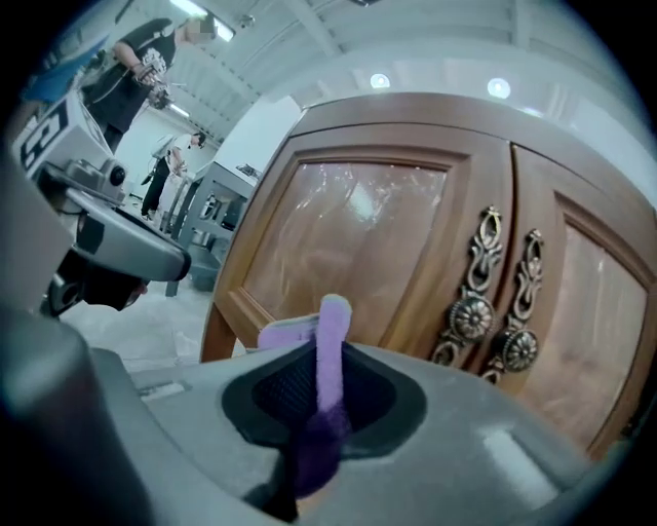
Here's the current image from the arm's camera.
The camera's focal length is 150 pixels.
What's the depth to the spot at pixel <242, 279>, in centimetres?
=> About 18.7 cm.
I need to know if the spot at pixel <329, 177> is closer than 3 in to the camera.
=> No
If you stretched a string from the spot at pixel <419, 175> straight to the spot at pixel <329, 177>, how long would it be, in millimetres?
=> I'd say 91 mm.
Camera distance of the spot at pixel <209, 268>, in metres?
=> The spot at pixel <209, 268> sits about 0.831 m away.
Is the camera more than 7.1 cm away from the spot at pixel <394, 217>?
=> Yes
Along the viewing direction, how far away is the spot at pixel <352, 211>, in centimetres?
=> 13.2 cm.
